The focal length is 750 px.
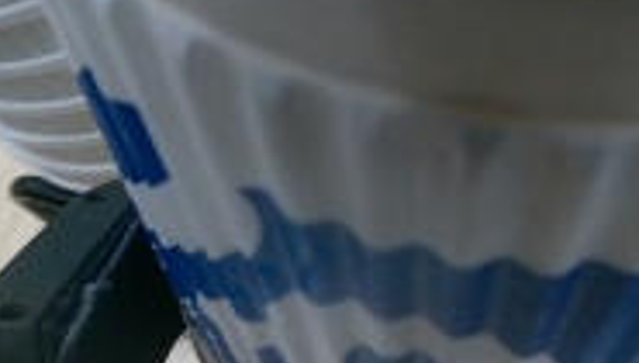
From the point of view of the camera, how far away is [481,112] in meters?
0.043

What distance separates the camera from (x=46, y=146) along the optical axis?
173 millimetres

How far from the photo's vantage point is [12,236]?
33.4cm

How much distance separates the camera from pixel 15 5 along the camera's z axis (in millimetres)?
128
